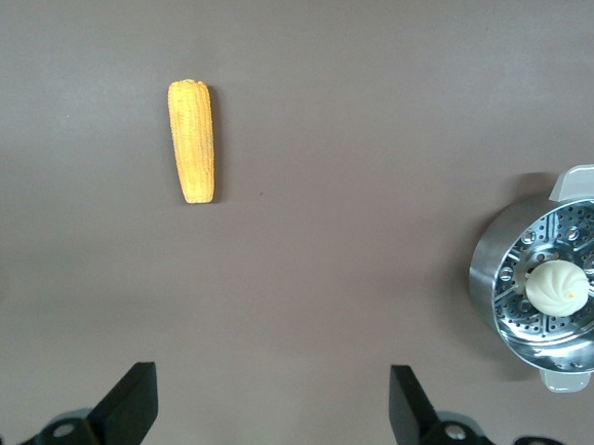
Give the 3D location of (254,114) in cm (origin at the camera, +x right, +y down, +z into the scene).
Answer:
(-5.6, -14.4, 53.2)

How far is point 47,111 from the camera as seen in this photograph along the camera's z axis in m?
0.537

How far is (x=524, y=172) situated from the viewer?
1.771 feet

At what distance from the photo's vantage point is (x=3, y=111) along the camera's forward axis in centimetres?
53.8

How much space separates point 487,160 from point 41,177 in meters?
0.618

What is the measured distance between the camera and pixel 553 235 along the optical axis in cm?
54.9

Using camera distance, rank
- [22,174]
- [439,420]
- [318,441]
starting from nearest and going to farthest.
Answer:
[439,420]
[22,174]
[318,441]

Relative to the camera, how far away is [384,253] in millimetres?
569

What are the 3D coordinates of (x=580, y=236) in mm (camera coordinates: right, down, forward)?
(399, 20, 548)

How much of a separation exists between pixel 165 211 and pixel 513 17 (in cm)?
52.4

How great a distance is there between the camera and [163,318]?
0.598m

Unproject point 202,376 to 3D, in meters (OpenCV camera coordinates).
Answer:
(-0.148, 0.242, 0.618)

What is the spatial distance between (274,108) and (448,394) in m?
0.510

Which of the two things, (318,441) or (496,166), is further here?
(318,441)

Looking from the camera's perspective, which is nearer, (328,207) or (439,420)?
(439,420)

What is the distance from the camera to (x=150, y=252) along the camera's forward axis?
0.576 metres

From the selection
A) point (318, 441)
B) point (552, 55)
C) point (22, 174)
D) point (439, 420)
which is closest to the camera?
point (439, 420)

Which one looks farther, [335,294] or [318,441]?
[318,441]

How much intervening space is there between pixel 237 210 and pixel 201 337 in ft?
0.679

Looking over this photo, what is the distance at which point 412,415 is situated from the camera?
0.116m

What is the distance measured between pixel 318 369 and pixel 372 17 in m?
0.504

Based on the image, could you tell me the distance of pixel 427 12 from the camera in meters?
0.500

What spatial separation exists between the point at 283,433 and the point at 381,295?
0.282m
